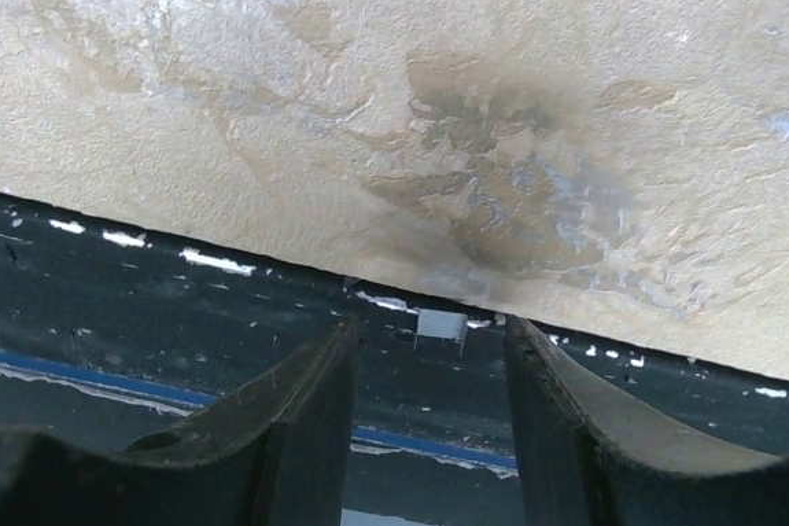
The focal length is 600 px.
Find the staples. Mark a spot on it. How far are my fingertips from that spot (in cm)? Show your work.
Where the fingertips would meet: at (427, 364), depth ≈ 14.8 cm
Staples: at (442, 326), depth ≈ 16.1 cm
Ahead = object depth − fingertip depth = 16.1 − 14.8 = 1.3 cm
Right of the fingertips ≈ 0.4 cm
Down from the fingertips ≈ -0.8 cm
Straight-line distance = √(ahead² + right² + down²) = √(1.3² + 0.4² + (-0.8)²) = 1.6 cm
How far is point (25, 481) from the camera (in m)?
0.034
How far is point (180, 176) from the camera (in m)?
0.137
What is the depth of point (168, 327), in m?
0.169
